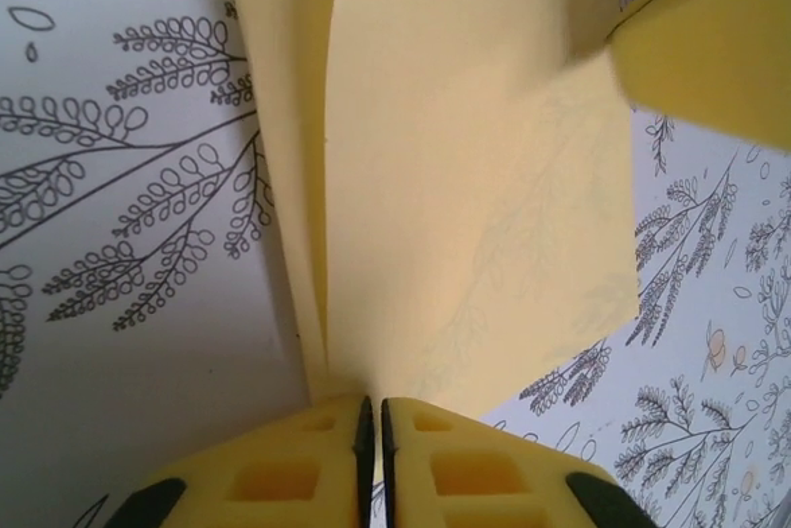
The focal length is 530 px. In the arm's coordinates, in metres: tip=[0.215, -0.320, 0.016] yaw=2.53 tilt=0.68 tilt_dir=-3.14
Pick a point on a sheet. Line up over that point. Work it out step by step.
Sheet: at (468, 174)
Going straight down, the gripper lands at: (367, 415)
Error right in the picture ≈ 0.023 m
Error up in the picture ≈ 0.043 m
Picture right, in the arm's axes = (cos(yaw), sin(yaw)) = (cos(2.53), sin(2.53)) = (-0.819, 0.574)
Picture up, in the arm's axes = (-sin(yaw), cos(yaw)) = (-0.574, -0.819)
Move = error right · picture right + error up · picture up = 0.023 · (-0.819, 0.574) + 0.043 · (-0.574, -0.819) = (-0.044, -0.022) m
Goal = tip + move = (0.215, -0.320) + (-0.044, -0.022) = (0.171, -0.342) m
Length of the move = √((-0.044)² + (-0.022)²) = 0.049 m
Lined up before moving (within 0.02 m)? 0.049 ≥ 0.02, so no
